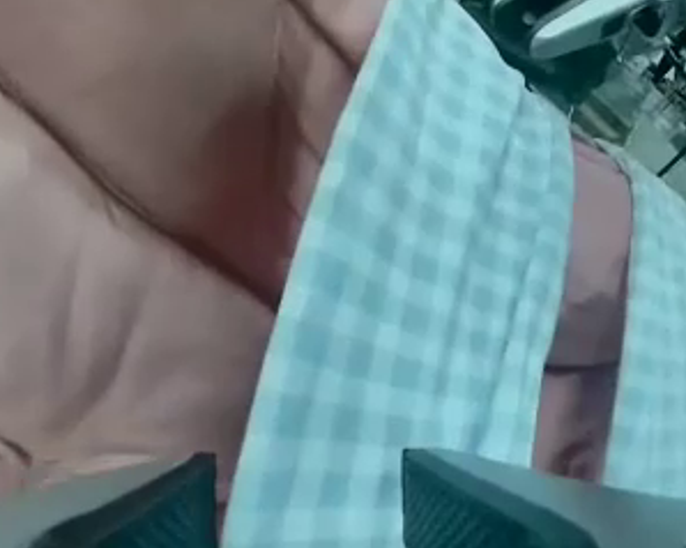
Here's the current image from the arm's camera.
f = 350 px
Between pixel (44, 173) and pixel (208, 394), how much farther out is the latter in centimeters? Leave out the unit.
=> 6.7
Depth reading at pixel (199, 242) in centimeters? Leave out the unit.
=> 16.8
what is distance between pixel (44, 173) and pixel (265, 111)
[centimeters] Leave out the unit.
=> 9.7
Please tell me the depth of pixel (37, 291) as seen from the camera. [centimeters] Leave out the unit.
=> 9.7
I'm trying to tell which is farther from the camera, pixel (420, 341) or pixel (265, 111).
=> pixel (265, 111)
